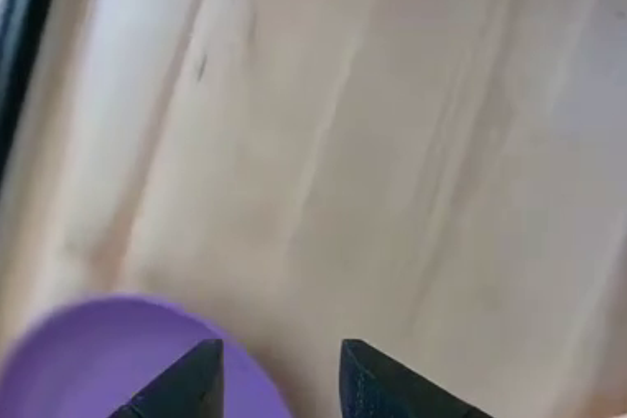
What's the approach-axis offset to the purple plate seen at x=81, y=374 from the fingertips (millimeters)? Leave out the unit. 170
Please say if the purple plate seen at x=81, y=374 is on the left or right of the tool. left
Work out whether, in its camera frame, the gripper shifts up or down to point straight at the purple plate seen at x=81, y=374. down
